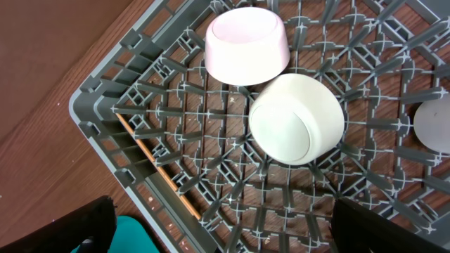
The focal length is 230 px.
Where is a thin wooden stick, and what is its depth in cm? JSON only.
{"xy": [188, 204], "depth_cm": 38.5}
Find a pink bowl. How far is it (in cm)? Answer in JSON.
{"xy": [247, 48], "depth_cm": 26.4}
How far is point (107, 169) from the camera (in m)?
0.46
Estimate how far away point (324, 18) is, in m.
0.33
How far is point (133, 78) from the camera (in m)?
0.41
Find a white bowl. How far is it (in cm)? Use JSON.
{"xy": [296, 115], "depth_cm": 24.8}
